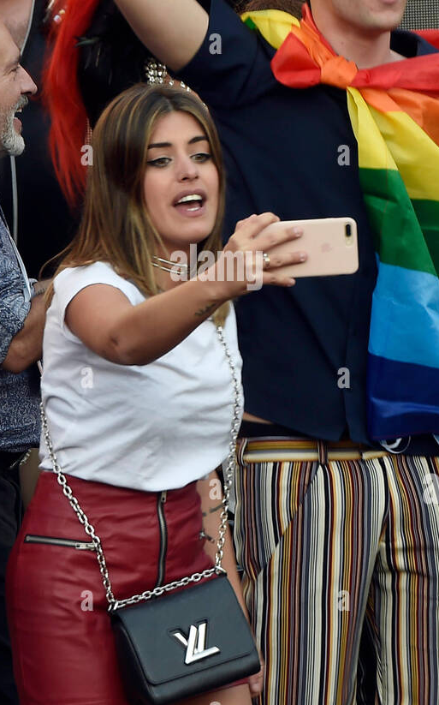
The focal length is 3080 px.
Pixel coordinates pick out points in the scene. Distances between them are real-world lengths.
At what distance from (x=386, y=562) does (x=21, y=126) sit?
2.09 meters

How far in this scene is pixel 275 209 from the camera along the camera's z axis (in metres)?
6.02

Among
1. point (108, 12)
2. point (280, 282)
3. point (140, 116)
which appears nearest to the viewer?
point (280, 282)

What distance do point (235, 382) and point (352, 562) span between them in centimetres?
65

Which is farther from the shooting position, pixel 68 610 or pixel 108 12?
pixel 108 12

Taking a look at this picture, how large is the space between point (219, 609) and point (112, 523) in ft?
0.87

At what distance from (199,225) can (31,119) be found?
260 centimetres

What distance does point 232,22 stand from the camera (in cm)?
598

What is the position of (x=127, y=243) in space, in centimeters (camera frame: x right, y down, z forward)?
(-16, -18, 523)

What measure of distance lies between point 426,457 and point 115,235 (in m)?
1.10

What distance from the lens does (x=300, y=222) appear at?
4.45 metres

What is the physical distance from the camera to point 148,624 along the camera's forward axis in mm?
4960

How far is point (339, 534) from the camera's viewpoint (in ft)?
19.2

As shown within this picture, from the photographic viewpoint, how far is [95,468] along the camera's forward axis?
5081mm

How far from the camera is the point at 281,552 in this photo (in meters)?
5.92

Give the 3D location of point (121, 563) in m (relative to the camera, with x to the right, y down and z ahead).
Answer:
(-0.16, 0.34, 5.03)

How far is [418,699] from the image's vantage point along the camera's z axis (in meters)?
5.98

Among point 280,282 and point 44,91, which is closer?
point 280,282

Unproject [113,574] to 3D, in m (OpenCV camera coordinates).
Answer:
(-0.17, 0.36, 5.02)

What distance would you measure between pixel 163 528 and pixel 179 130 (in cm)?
69

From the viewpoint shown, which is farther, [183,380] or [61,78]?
[61,78]

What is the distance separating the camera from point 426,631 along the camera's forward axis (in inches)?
235

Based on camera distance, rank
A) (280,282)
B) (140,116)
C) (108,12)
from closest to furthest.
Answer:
(280,282)
(140,116)
(108,12)
